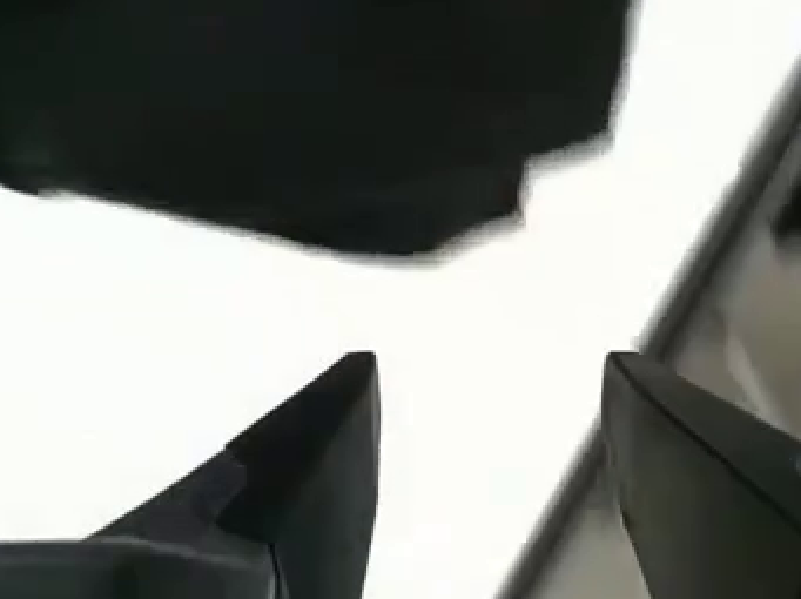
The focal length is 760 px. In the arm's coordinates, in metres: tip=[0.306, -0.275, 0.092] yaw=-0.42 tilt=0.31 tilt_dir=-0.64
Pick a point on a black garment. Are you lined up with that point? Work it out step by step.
Black garment: at (259, 29)
Going straight down, the gripper lands at: (362, 209)
Offset right in the image: about -0.020 m
Offset up in the image: about 0.043 m
Image right, in the arm's axes = (cos(yaw), sin(yaw)) = (cos(-0.42), sin(-0.42)) = (0.913, -0.408)
Image up, in the arm's axes = (-sin(yaw), cos(yaw)) = (0.408, 0.913)
Move = offset right * image right + offset up * image up = -0.020 * (0.913, -0.408) + 0.043 * (0.408, 0.913) = (-0.001, 0.047) m
New position = tip + move = (0.306, -0.275) + (-0.001, 0.047) = (0.305, -0.228) m
Length of the move = sqrt((-0.001)^2 + 0.047^2) = 0.047 m
Lined up (within 0.02 m)? 0.047 >= 0.02, so no
